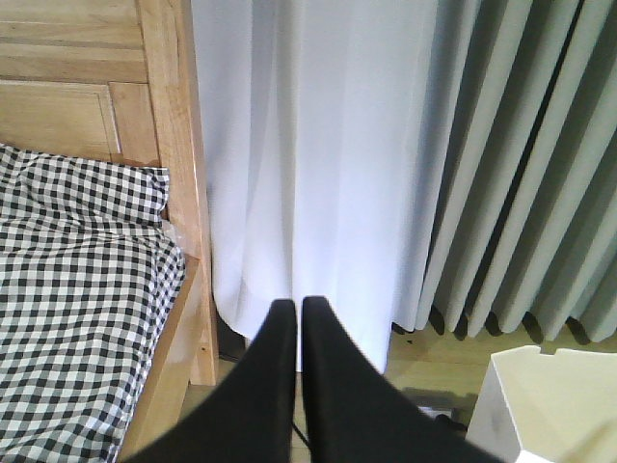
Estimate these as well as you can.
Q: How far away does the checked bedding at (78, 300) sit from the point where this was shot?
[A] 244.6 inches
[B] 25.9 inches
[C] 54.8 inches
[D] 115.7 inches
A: B
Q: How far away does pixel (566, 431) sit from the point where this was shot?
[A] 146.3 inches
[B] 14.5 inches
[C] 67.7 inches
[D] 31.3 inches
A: D
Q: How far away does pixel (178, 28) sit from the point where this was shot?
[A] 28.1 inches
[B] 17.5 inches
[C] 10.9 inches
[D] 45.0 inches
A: A
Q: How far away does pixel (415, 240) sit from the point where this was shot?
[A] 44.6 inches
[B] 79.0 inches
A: A
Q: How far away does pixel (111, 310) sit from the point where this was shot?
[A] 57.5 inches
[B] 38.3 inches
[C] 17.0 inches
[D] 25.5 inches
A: D
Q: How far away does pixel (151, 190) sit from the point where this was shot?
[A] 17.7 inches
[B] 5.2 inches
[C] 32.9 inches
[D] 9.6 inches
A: C
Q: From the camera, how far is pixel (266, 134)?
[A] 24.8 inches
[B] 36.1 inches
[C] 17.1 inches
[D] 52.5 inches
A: B
